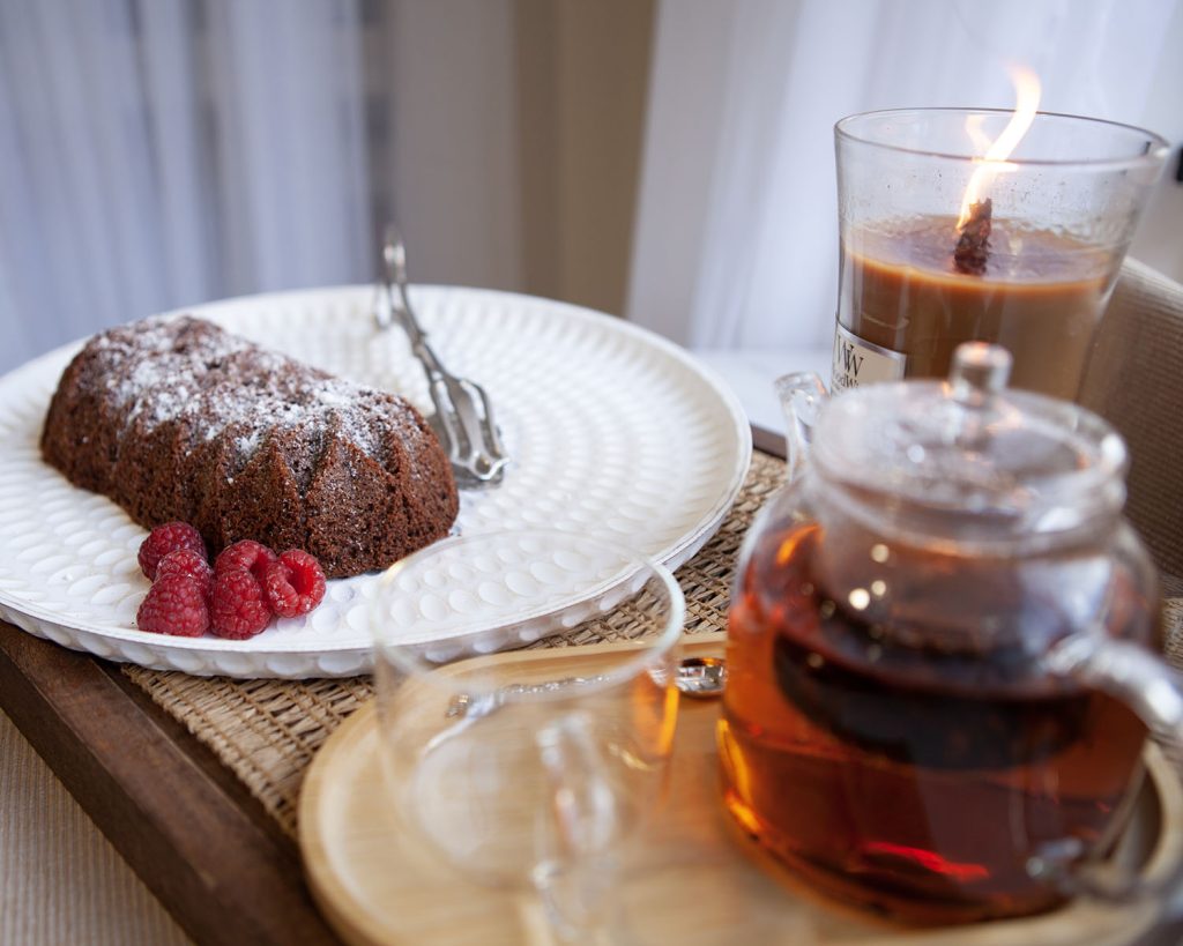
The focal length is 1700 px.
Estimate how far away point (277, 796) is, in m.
0.471
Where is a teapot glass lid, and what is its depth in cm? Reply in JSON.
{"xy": [974, 451], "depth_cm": 40.1}
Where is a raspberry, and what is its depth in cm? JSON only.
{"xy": [175, 608], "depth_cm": 51.7}
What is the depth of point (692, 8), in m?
0.904
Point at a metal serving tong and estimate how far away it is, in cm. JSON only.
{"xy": [443, 386], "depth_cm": 69.3}
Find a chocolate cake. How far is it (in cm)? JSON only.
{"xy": [247, 445], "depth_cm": 57.7}
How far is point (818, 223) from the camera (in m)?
0.882
